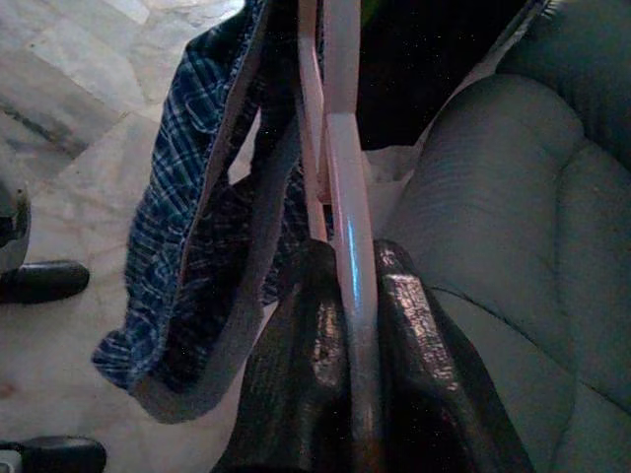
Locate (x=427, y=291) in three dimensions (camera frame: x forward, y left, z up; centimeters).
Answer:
(6.9, -1.9, -1.0)

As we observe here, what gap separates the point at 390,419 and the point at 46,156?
947 millimetres

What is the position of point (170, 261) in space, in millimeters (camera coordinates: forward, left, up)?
(199, 74, -15)

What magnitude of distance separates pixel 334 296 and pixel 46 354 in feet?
2.481

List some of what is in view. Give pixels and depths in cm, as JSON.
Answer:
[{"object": "pink bar", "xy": [348, 296], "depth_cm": 6.8}]

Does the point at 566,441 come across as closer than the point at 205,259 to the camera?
No

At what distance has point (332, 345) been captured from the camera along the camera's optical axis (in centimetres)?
6.0

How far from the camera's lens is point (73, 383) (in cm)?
64.4

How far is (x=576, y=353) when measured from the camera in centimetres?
51.8

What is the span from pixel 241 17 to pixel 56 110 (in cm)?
89.9

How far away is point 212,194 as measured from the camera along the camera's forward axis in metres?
0.194

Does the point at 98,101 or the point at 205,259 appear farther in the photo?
the point at 98,101

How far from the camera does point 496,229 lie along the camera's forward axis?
54.1cm

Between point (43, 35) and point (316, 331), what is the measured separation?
1.202m

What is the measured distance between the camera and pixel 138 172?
0.859m

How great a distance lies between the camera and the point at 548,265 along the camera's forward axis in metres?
0.561

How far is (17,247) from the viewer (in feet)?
1.482

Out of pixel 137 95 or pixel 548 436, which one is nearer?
pixel 548 436
